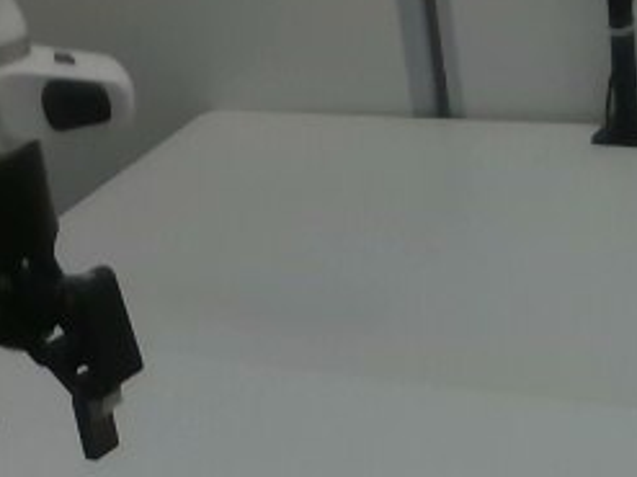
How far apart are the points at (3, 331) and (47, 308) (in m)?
0.04
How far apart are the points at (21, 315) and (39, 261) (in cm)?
3.1
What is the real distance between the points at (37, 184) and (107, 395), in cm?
11.4
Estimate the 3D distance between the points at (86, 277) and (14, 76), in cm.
10.3
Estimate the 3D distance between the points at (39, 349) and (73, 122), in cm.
11.7
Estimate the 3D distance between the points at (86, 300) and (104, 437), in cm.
8.1
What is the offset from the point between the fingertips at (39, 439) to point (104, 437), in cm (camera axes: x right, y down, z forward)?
4.3, -0.1, -3.9
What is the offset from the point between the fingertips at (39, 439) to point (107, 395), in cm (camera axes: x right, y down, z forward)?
4.5, -2.2, -4.2
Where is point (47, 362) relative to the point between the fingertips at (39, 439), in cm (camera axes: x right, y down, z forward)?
1.7, -3.9, -5.8
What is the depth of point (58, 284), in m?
0.79
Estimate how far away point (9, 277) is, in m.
0.80
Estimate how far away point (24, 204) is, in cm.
77.9
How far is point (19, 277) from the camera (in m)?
0.79
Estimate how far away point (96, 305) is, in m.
0.79
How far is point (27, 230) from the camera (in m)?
0.78
